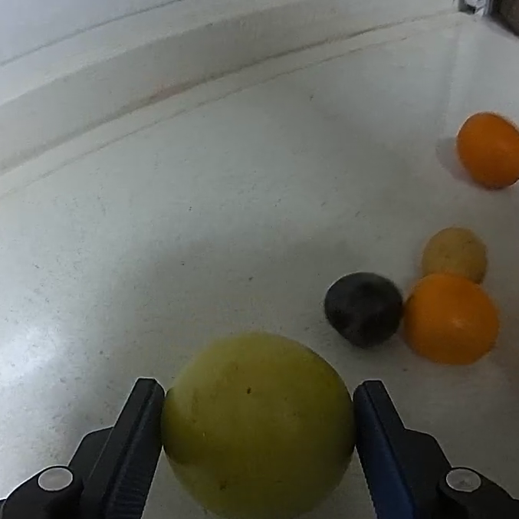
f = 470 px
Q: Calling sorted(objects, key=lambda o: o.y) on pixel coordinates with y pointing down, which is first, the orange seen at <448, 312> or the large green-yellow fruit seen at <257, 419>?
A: the orange
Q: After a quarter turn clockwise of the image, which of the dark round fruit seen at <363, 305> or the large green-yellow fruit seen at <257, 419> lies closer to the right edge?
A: the dark round fruit
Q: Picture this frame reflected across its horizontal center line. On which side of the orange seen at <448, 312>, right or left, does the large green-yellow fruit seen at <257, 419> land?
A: left
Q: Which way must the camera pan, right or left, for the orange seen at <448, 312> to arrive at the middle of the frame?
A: right
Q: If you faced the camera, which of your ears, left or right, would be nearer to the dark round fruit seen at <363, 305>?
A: left
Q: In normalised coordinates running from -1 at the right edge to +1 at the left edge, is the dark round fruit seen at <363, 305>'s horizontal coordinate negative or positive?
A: negative
